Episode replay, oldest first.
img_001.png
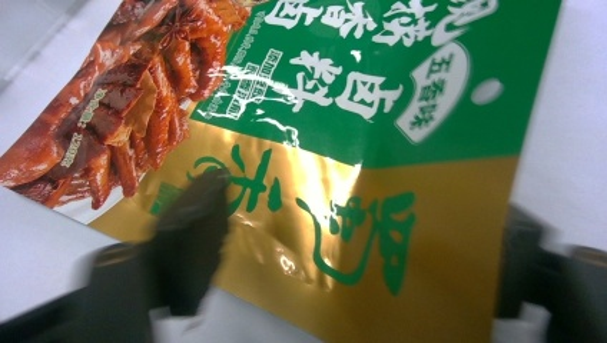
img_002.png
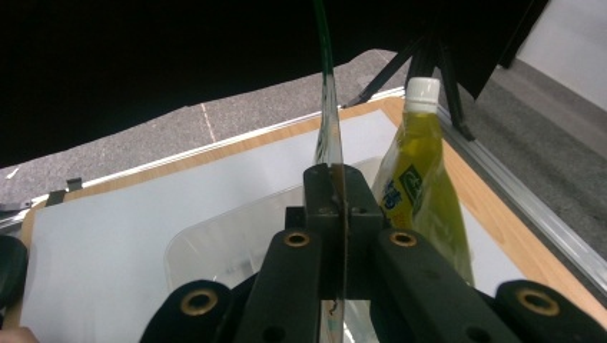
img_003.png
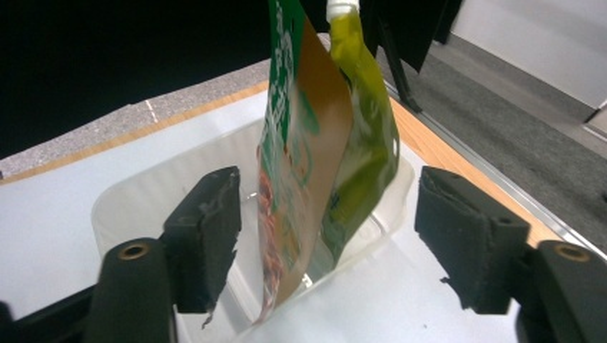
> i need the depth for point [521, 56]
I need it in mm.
1388 millimeters
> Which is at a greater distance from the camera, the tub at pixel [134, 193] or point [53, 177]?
point [53, 177]
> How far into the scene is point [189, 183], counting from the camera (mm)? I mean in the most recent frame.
289 millimeters
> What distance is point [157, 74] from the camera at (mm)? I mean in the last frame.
1176 millimeters
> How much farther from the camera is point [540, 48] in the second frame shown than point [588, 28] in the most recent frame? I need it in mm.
258 millimeters
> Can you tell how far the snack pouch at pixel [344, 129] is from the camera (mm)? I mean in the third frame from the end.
119 millimeters
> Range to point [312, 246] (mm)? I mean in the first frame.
108 millimeters
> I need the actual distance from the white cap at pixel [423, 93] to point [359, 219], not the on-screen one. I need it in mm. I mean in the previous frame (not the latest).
140 millimeters
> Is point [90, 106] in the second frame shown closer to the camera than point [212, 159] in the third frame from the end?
no
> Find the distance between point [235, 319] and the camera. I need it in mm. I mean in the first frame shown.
111 millimeters
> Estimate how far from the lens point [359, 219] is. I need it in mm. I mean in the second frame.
80 millimeters
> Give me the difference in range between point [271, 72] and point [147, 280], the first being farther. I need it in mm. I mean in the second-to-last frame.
979 millimeters
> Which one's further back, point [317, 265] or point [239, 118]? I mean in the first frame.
point [239, 118]
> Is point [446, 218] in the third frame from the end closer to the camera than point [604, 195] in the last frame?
yes
